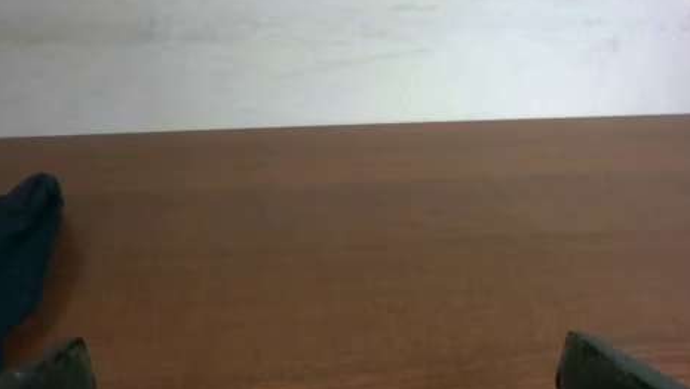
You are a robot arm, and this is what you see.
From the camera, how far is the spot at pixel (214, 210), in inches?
18in.
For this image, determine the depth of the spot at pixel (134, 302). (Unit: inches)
14in.
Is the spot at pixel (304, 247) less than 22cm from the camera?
Nope.
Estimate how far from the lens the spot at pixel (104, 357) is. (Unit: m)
0.30m.
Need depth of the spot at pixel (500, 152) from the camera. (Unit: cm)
57cm.
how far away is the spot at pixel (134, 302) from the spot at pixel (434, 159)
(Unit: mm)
346mm.
